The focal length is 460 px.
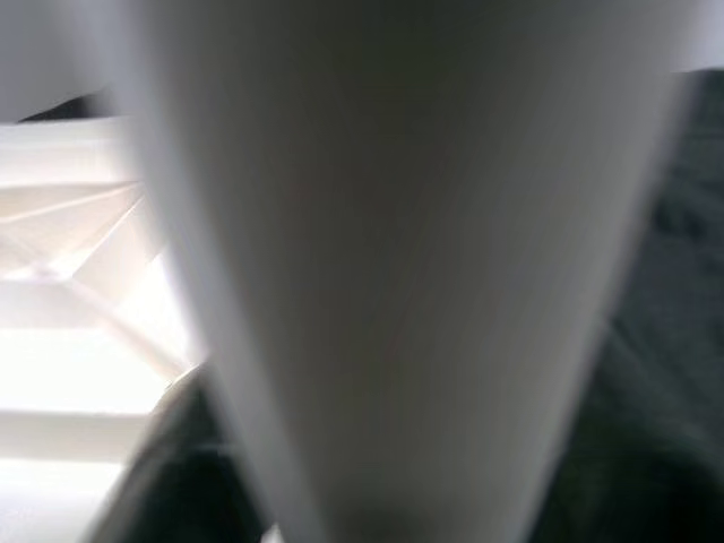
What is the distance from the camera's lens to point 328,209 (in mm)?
90

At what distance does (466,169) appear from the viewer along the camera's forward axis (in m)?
0.078

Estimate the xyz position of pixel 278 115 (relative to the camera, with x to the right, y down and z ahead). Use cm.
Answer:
(-1.4, -2.6, 8.0)

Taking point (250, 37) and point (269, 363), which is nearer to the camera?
point (250, 37)

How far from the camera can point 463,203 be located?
8.1cm

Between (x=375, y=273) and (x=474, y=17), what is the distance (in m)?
0.045

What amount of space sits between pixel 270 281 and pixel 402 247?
33 mm

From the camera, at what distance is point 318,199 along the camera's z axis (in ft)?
0.293

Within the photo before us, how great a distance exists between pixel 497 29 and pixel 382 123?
0.085 feet

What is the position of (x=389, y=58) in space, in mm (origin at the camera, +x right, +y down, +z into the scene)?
(5, -34, 74)

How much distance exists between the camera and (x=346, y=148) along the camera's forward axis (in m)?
0.082

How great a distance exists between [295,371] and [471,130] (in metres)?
0.056

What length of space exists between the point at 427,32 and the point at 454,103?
14mm

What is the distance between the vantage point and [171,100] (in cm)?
9.0

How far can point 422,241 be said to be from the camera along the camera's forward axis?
81 mm

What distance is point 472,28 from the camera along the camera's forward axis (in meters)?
0.076

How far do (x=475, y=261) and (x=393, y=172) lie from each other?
0.022 m

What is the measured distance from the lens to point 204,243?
95mm

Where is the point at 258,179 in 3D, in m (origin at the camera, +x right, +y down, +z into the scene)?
(-0.019, -0.016, 0.086)
